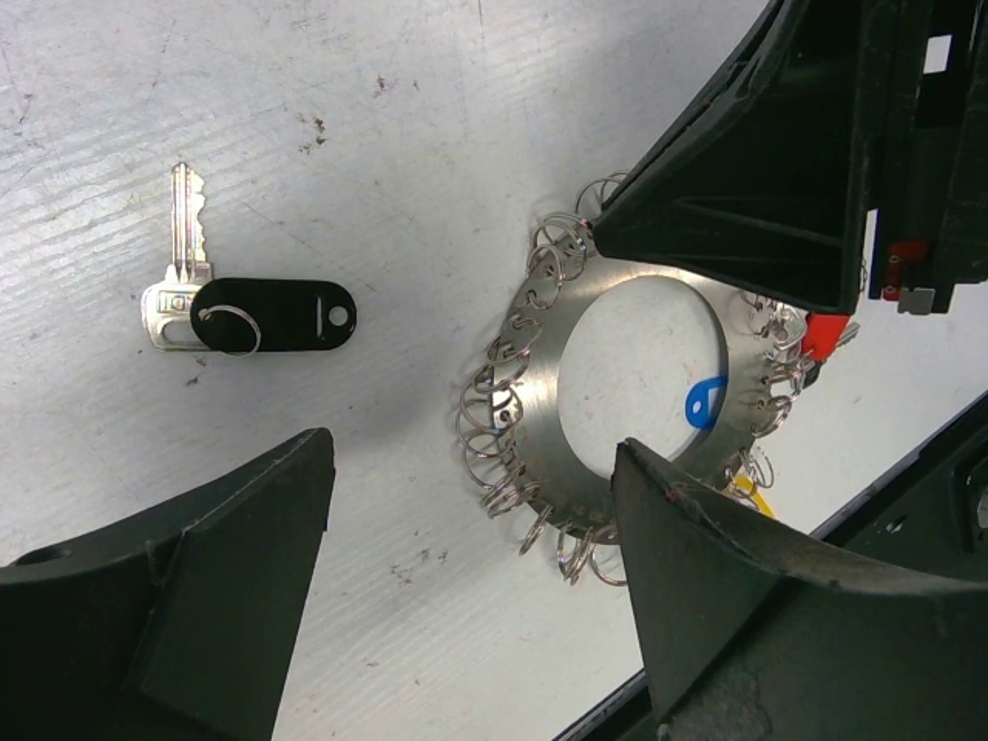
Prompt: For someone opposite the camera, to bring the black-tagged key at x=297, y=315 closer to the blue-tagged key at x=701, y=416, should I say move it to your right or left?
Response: left

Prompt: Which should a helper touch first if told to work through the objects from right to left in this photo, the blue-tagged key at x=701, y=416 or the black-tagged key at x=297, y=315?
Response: the blue-tagged key

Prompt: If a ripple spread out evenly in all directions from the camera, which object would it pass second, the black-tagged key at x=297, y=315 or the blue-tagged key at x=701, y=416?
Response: the blue-tagged key

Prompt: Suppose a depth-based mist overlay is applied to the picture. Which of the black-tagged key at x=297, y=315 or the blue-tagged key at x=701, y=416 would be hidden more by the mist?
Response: the blue-tagged key

